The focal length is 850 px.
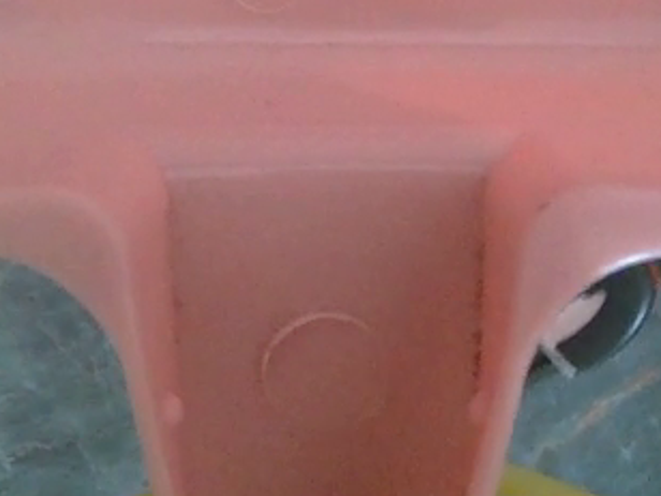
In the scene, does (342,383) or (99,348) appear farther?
(99,348)

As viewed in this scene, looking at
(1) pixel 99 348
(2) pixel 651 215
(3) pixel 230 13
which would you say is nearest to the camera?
(2) pixel 651 215

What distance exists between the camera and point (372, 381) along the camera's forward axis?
2.53 inches

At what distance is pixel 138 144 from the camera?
60mm

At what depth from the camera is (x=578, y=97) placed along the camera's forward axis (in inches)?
2.61

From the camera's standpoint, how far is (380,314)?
0.203ft

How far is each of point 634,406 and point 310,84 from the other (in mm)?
379

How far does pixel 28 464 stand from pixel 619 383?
264 millimetres

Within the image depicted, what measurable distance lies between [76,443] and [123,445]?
1.8cm

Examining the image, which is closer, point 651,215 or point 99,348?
point 651,215

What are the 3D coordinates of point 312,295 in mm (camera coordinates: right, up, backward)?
(-1, -3, -62)

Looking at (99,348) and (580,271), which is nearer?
(580,271)

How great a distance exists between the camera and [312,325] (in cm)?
6.2

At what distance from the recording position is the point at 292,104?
66 millimetres

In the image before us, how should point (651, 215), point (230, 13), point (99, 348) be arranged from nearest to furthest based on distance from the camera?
point (651, 215) < point (230, 13) < point (99, 348)

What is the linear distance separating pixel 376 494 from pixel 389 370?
0.037ft

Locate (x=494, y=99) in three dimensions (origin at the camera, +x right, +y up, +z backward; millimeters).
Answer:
(13, 12, -66)

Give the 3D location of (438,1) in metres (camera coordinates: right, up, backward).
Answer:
(0.010, 0.023, -0.076)

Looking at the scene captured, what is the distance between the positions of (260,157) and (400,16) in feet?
0.084

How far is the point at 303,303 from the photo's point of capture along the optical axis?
0.203 ft

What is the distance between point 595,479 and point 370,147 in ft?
1.233

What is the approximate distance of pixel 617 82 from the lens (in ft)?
0.226

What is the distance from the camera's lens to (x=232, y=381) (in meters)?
0.064
